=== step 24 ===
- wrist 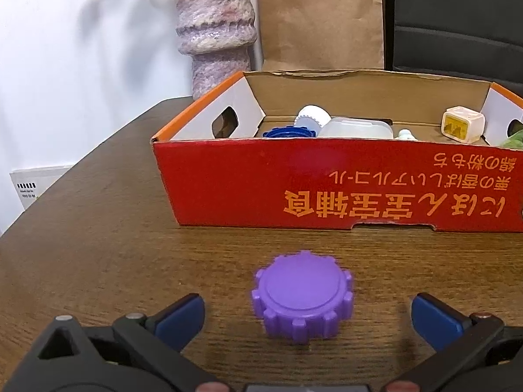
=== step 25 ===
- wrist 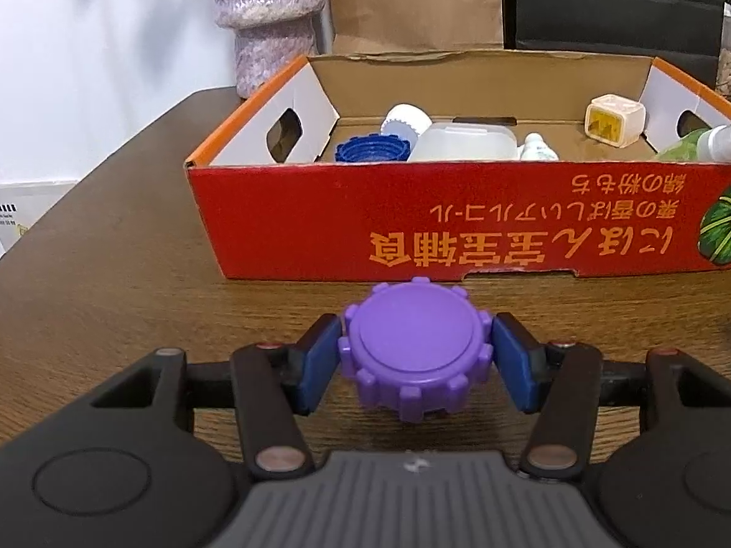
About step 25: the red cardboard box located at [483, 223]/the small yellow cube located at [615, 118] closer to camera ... red cardboard box
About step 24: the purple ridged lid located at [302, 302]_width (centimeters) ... 5.2
